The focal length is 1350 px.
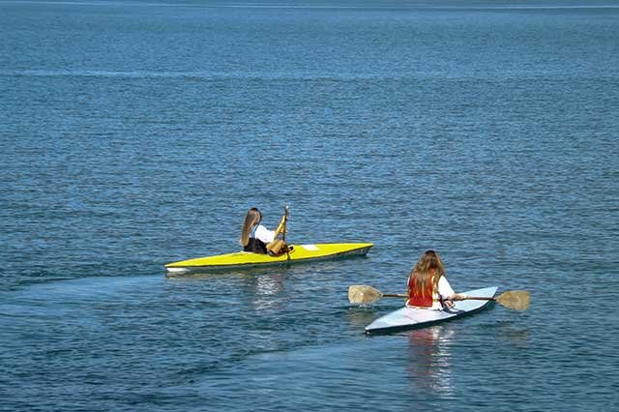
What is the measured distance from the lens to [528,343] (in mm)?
33312

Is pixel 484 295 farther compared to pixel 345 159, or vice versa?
pixel 345 159

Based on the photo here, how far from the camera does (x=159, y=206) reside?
168 feet

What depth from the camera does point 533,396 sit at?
2984 centimetres

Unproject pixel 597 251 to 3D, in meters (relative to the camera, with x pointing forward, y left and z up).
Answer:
(43.47, -9.25, -1.48)

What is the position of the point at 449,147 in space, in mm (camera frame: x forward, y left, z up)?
(68312, -7059, 2956)

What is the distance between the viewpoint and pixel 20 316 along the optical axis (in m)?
34.8

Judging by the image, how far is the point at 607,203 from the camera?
51.8m

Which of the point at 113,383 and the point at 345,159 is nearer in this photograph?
the point at 113,383

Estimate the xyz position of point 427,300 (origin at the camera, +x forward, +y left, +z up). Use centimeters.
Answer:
(3394, -297, -237)

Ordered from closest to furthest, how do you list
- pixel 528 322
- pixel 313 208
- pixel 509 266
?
1. pixel 528 322
2. pixel 509 266
3. pixel 313 208

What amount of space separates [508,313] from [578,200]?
17.6 m

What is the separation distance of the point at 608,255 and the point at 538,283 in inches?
187

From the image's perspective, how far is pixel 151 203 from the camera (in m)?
51.5

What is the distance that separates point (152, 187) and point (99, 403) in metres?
27.2

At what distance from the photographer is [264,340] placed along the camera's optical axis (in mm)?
33219

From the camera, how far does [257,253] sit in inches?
1560

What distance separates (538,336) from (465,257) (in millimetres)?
8728

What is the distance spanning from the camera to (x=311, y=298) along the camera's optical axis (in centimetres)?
3684

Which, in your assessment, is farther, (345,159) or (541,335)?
(345,159)

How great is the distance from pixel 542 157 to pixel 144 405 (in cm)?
3926

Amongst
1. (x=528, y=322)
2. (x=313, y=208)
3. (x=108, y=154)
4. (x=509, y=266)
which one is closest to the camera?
(x=528, y=322)

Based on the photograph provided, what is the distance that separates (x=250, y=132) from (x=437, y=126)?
11159 mm
